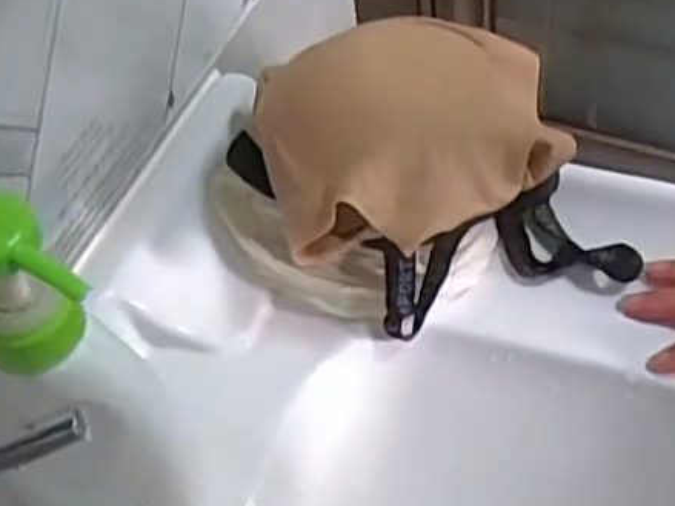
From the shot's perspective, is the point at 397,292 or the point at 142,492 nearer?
the point at 142,492

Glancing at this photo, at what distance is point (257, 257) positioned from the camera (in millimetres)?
552

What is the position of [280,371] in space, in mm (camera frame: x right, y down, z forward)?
(-31, 67, 537)

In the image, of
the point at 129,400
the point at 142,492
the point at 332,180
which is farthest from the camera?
the point at 332,180

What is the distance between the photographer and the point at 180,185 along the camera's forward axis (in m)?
0.570

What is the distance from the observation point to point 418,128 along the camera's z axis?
0.451 metres

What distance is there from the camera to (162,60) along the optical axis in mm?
557

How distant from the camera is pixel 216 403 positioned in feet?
1.752

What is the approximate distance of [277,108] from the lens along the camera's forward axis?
1.664 feet

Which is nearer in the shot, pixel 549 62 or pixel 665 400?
pixel 665 400

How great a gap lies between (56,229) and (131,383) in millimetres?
157

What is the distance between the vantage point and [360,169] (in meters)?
0.459

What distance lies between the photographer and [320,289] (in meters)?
0.536

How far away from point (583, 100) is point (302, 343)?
3.787 feet

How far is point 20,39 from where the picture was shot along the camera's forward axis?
0.441 m

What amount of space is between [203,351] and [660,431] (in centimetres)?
26.4

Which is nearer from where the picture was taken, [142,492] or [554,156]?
[142,492]

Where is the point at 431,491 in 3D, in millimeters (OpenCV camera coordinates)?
(55, 137, 540)

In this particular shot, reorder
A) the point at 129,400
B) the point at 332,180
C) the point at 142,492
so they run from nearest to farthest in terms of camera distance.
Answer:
the point at 129,400 → the point at 142,492 → the point at 332,180

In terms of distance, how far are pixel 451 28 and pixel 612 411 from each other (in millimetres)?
239

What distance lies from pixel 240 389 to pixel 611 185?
0.819 feet

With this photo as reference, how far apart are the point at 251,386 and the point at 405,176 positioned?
16.1cm

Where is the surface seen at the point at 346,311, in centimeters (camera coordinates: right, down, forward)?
(0.6, 3.3, 53.4)
